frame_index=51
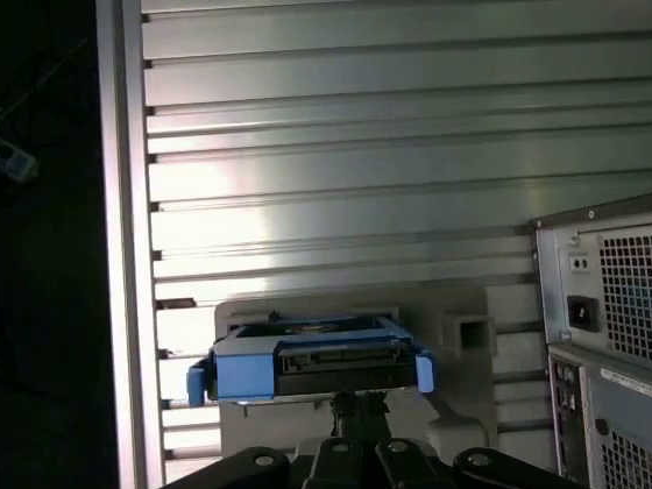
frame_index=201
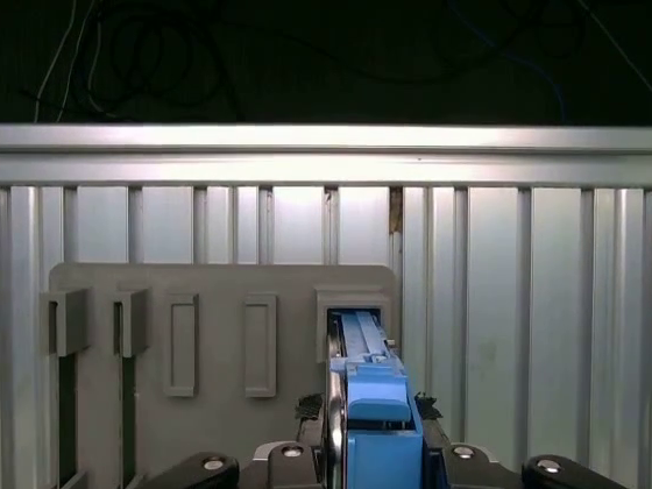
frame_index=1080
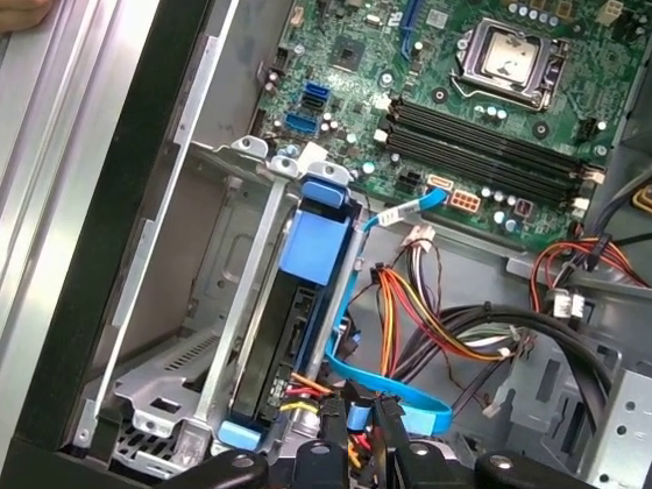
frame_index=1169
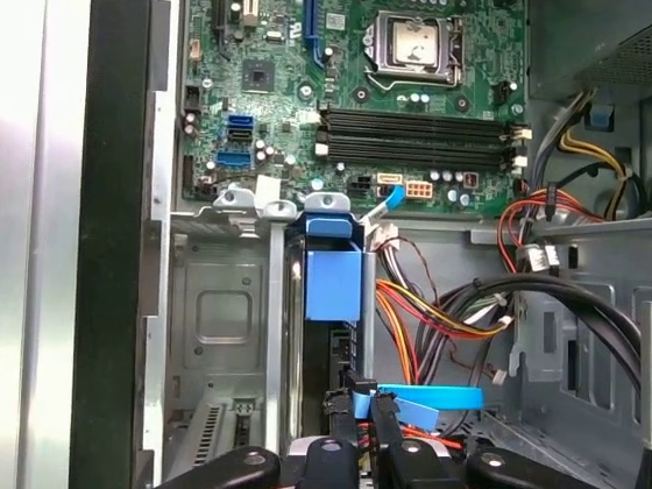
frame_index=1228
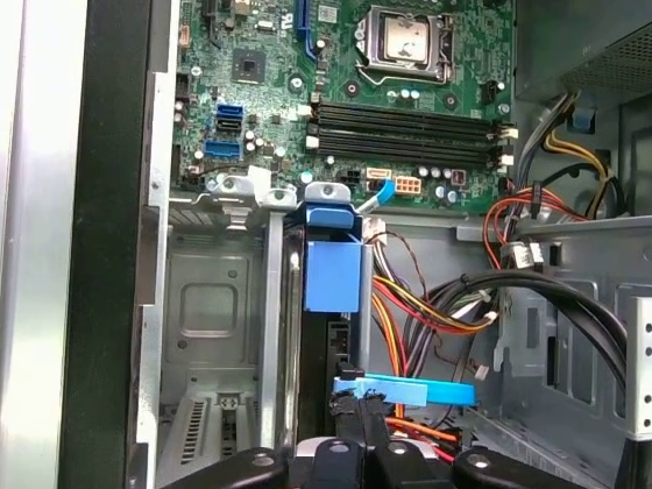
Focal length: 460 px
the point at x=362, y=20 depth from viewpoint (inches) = 12.9
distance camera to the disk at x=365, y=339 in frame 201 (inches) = 7.6
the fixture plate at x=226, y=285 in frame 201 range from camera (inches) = 10.7
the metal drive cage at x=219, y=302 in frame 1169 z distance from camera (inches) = 12.7
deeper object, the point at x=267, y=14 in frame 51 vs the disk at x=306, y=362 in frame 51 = point at x=267, y=14 in frame 51
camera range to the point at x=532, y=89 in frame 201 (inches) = 42.1
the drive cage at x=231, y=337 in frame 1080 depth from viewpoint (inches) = 7.8
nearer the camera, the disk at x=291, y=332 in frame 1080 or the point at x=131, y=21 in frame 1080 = disk at x=291, y=332 in frame 1080
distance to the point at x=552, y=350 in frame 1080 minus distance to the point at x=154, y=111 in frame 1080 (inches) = 4.2
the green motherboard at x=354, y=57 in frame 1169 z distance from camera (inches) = 12.9
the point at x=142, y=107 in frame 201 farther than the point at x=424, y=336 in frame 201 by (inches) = 31.5
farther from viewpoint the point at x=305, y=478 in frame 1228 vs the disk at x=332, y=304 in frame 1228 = disk at x=332, y=304 in frame 1228
